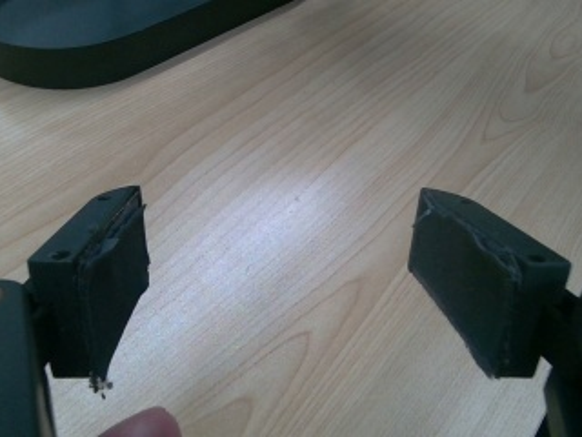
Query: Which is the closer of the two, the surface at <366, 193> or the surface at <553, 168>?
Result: surface at <366, 193>
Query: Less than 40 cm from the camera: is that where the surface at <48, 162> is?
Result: Yes
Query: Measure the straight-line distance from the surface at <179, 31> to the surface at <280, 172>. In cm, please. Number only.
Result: 11.5
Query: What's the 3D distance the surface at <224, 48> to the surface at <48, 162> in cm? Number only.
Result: 14.0
